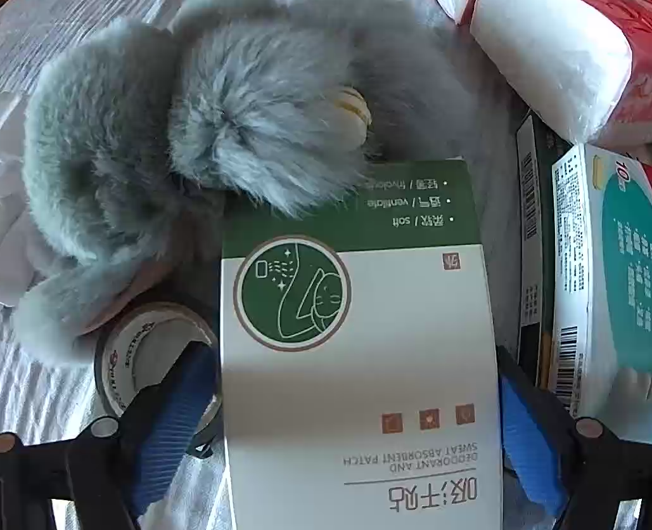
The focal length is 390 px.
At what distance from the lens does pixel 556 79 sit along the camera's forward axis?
0.374 feet

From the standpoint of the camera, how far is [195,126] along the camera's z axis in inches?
3.33

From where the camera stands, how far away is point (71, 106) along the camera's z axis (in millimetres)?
79

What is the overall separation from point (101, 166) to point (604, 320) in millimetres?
142

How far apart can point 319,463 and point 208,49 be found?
4.28 inches

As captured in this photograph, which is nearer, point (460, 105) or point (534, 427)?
point (534, 427)

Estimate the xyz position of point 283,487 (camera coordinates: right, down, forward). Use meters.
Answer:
(-0.012, 0.058, 0.089)

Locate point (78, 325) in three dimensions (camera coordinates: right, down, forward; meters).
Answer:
(-0.078, 0.020, 0.105)

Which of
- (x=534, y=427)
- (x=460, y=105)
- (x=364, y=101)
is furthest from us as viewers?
(x=460, y=105)

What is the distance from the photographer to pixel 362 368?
97 millimetres

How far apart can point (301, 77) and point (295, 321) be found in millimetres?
61

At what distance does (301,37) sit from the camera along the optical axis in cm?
8.7

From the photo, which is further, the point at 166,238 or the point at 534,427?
the point at 166,238

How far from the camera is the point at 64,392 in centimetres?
13.0

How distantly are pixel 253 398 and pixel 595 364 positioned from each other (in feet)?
0.309

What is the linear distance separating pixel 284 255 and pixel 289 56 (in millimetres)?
52

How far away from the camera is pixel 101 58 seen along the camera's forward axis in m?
0.080

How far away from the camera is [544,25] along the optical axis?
0.108 meters

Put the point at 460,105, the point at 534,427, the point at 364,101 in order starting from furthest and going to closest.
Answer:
the point at 460,105, the point at 364,101, the point at 534,427

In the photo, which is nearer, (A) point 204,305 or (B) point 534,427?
(B) point 534,427

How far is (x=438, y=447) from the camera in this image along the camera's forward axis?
91mm

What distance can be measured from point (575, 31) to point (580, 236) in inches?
2.83

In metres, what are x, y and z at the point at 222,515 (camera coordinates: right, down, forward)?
(-0.038, 0.089, 0.115)
